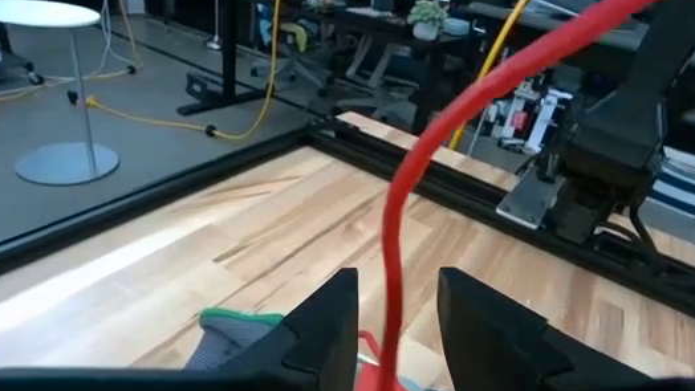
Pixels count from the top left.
- Estimate the true distance between the spot at [238, 125] and the spot at [236, 101]. Give it in meters.
= 0.39
- Which one is closer to the lens, the spot at [74, 90] or the spot at [110, 39], in this image?
= spot at [74, 90]
- What depth would a depth sensor at the camera report for the spot at [238, 125], in meters?
= 2.70
- Could you estimate how far the spot at [198, 146] is from the camera, in meters?
= 2.35
- What's the range from the camera to the spot at [171, 150], in meters?
= 2.27
- Estimate the camera's range to the spot at [236, 101]. Give it in meters.
= 3.01
- So how far away from us is the spot at [439, 389] in this picture, in meters?
= 0.30
- In three-dimensional space, how far apart are the spot at [74, 90] and the spot at [110, 39], in meters?
= 1.28
